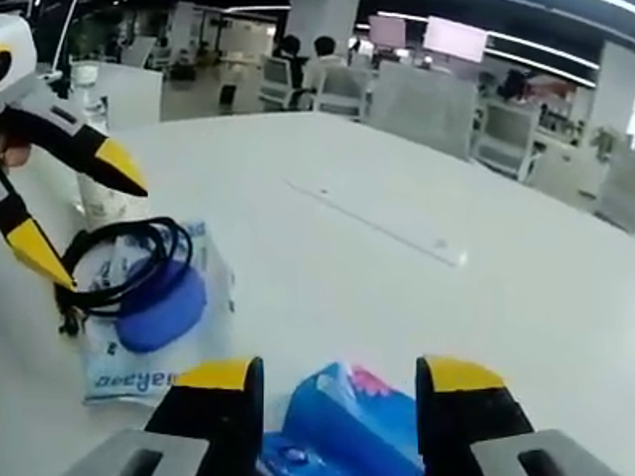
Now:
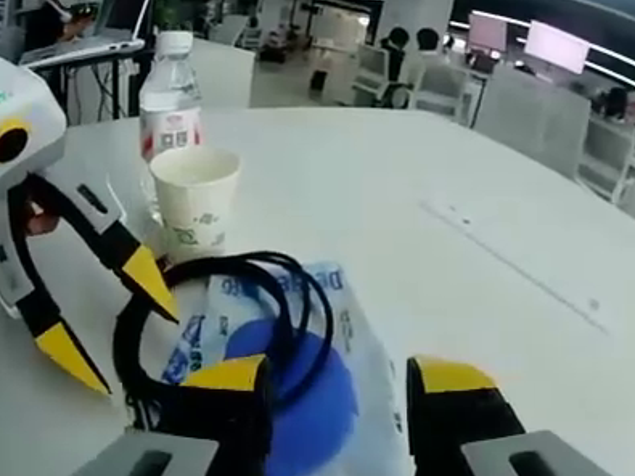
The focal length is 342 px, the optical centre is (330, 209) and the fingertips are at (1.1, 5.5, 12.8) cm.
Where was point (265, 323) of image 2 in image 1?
[147, 258]
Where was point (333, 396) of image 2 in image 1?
[189, 302]
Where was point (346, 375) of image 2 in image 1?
[200, 286]
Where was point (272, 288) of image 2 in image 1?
[156, 237]
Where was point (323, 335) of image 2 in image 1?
[186, 261]
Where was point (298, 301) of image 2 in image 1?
[170, 242]
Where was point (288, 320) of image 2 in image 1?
[163, 254]
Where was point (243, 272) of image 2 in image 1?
[139, 231]
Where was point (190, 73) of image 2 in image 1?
[99, 98]
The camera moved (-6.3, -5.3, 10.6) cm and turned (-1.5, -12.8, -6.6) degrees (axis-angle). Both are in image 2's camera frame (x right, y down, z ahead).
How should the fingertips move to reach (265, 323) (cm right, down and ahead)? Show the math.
In image 1: (147, 258)
Lens distortion: significant, but it mostly cancels in the depth
Without the rotation = (147, 258) rotated by (1.5, 12.8, 6.6) degrees = (233, 230)
Parallax in y = 230 - 323 = -93 px
Pixels from centre = 230 - 209 = 21 px
Depth = (focal length * move down - pixels from centre * move ahead) / parallax = (342 * (-5.3) - 21 * 10.6) / (-93) = (-1812.6 - 222.6) / (-93) = -2035.2 / (-93) = 21.9 cm
Right of the camera: about -4.4 cm
Down from the camera: about 7.7 cm
From the fingertips = (right, down, depth) - fingertips = (-4.4, 7.7, 21.9) - (1.1, 5.5, 12.8) = (-5.5, 2.2, 9.1) cm
If I closed now, would that point be between the fingertips? no
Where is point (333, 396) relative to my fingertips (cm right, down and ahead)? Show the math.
In image 1: (189, 302)
Lens distortion: too large to triangulate
Depth: about 17.2 cm
Right of the camera: about 0.1 cm
Down from the camera: about 10.6 cm
From the fingertips = (right, down, depth) - fingertips = (0.1, 10.6, 17.2) - (1.1, 5.5, 12.8) = (-1.0, 5.1, 4.4) cm
If I closed now, would that point be between the fingertips? no
